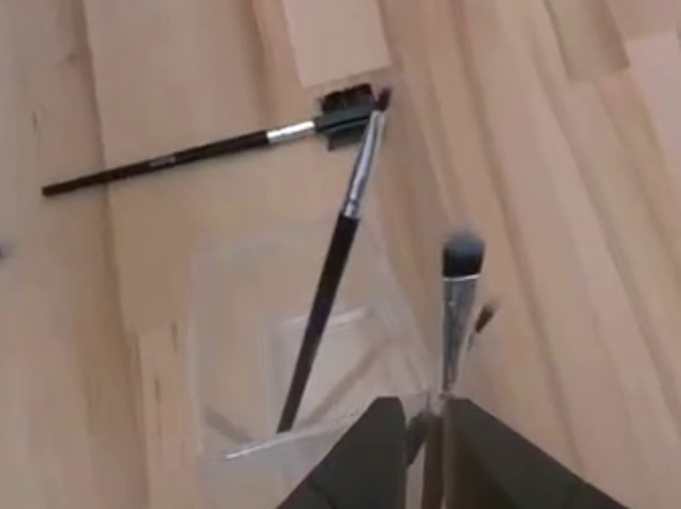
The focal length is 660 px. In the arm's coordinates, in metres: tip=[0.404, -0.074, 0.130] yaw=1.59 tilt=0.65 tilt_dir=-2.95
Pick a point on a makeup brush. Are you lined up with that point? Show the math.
Makeup brush: at (352, 209)
Going straight down, the gripper lands at: (439, 471)
Offset right in the picture: about -0.021 m
Offset up in the picture: about 0.065 m
Picture right, in the arm's axes = (cos(yaw), sin(yaw)) = (cos(1.59), sin(1.59)) = (-0.019, 1.000)
Picture up, in the arm's axes = (-sin(yaw), cos(yaw)) = (-1.000, -0.019)
Move = offset right * picture right + offset up * picture up = -0.021 * (-0.019, 1.000) + 0.065 * (-1.000, -0.019) = (-0.065, -0.022) m
New position = tip + move = (0.404, -0.074) + (-0.065, -0.022) = (0.339, -0.096) m
Length of the move = sqrt((-0.065)^2 + (-0.022)^2) = 0.069 m
Lined up (within 0.02 m)? 0.069 >= 0.02, so no
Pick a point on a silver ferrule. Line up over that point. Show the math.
Silver ferrule: at (298, 130)
Going straight down, the gripper lands at: (439, 471)
Offset right in the picture: about -0.056 m
Offset up in the picture: about 0.143 m
Picture right, in the arm's axes = (cos(yaw), sin(yaw)) = (cos(1.59), sin(1.59)) = (-0.019, 1.000)
Picture up, in the arm's axes = (-sin(yaw), cos(yaw)) = (-1.000, -0.019)
Move = offset right * picture right + offset up * picture up = -0.056 * (-0.019, 1.000) + 0.143 * (-1.000, -0.019) = (-0.142, -0.059) m
New position = tip + move = (0.404, -0.074) + (-0.142, -0.059) = (0.262, -0.133) m
Length of the move = sqrt((-0.142)^2 + (-0.059)^2) = 0.154 m
Already lined up (within 0.02 m)? 0.154 >= 0.02, so no
